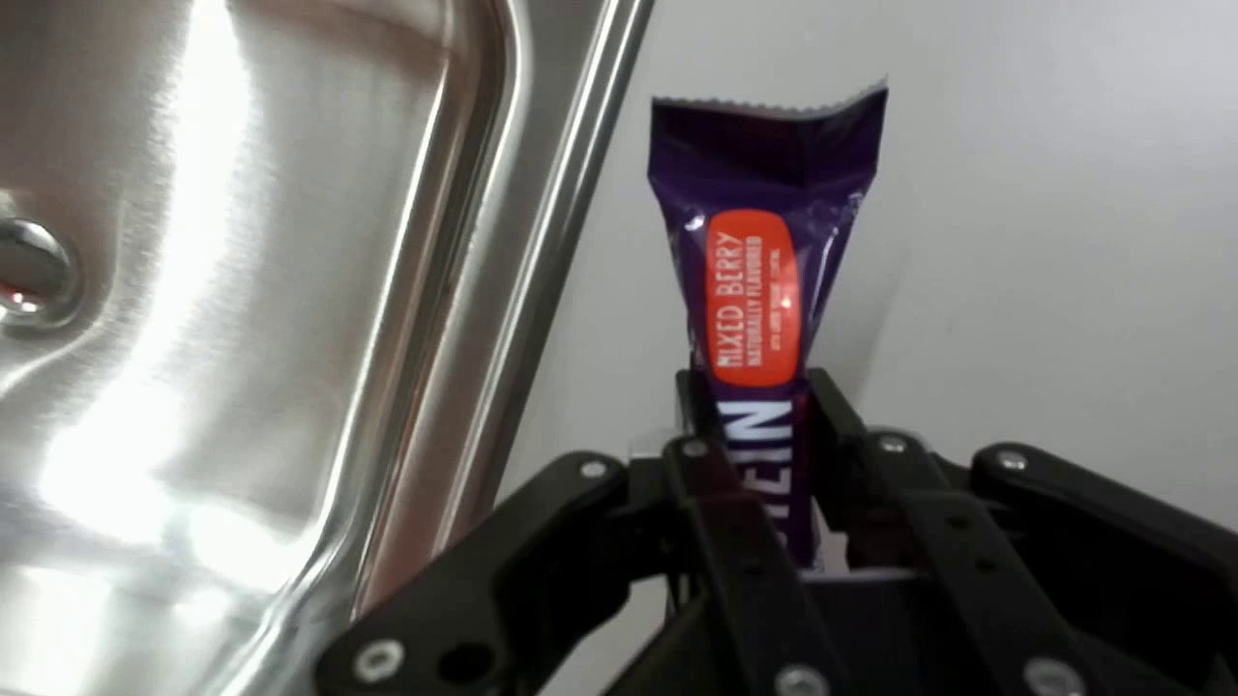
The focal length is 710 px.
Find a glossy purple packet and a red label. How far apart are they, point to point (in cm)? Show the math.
Glossy purple packet: pixel (762, 172), depth ≈ 14.7 cm
Red label: pixel (750, 252), depth ≈ 14.8 cm
Gap across the image ≈ 1.7 cm
Depth gap = 14.8 - 14.7 = 0.1 cm
Distance = √(gap across the image² + depth gap²) = √(1.7² + 0.1²) = 1.7 cm
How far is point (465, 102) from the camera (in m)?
0.28
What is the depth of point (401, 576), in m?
0.25
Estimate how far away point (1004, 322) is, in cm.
23.9
